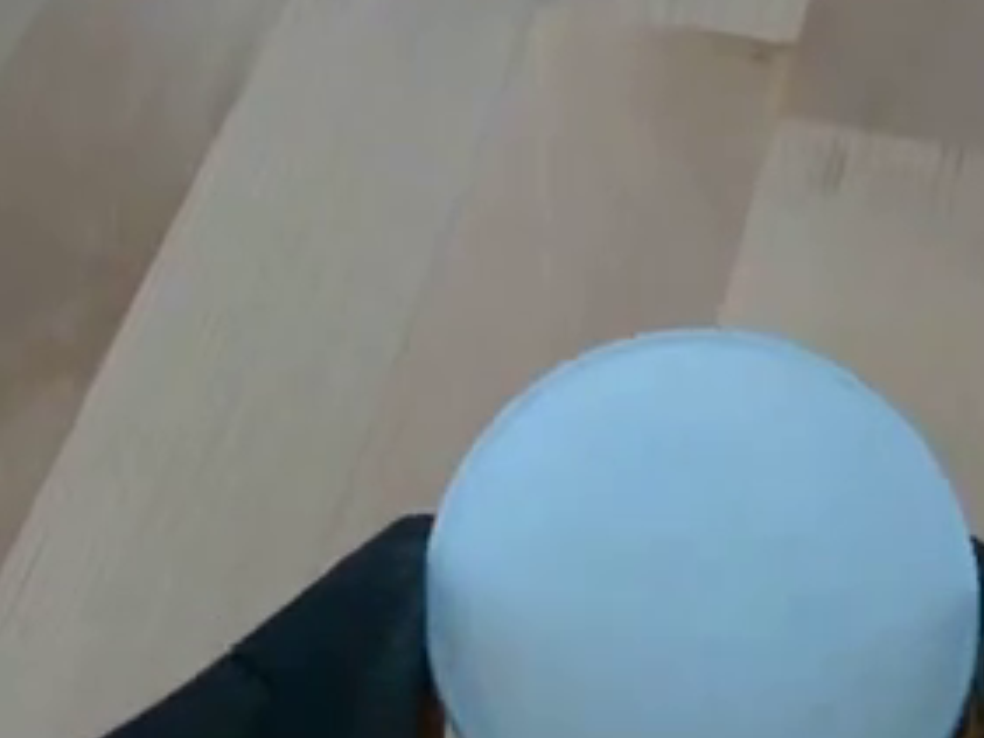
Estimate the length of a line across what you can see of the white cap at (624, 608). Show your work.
Real size: about 4.2 cm
Edge pixels: (428, 608), (978, 608)
Apparent size = 978 - 428 = 550 px
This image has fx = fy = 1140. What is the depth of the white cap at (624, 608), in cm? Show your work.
Distance = focal length * real size / apparent size = 1140 * 4.2 / 550 = 8.7 cm
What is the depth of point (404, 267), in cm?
18.3
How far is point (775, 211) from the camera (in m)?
0.18
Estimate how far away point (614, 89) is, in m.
0.20
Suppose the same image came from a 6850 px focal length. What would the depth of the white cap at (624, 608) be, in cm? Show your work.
Distance = focal length * real size / apparent size = 6850 * 4.2 / 550 = 52.3 cm
